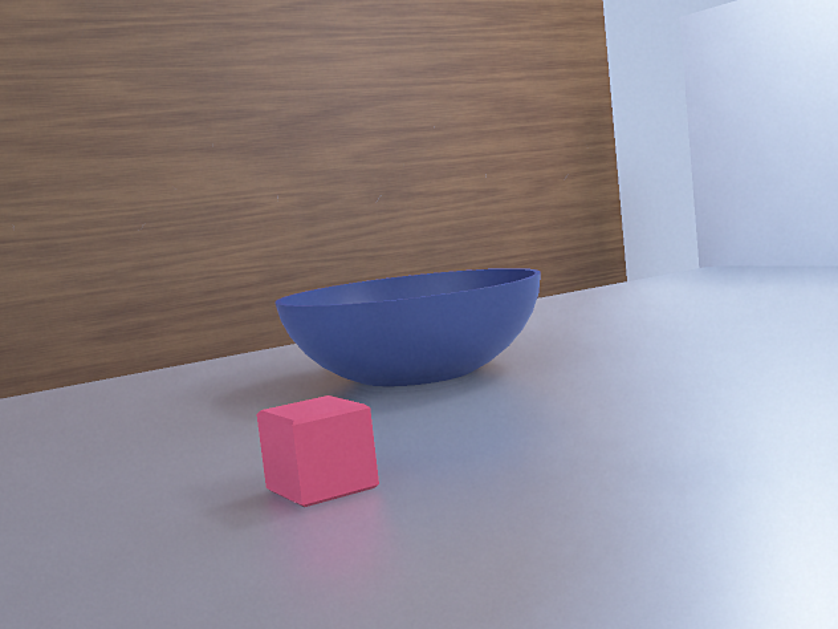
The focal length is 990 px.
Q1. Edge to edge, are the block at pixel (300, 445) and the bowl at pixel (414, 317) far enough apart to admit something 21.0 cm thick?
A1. No.

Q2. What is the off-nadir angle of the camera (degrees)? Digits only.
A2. 83

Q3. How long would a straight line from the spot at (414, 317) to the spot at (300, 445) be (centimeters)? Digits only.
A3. 17.0

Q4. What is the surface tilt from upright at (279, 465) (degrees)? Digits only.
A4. 0

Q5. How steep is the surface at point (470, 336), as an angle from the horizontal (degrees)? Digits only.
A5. 56

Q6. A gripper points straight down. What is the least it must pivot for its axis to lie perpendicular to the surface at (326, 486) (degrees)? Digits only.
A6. 90

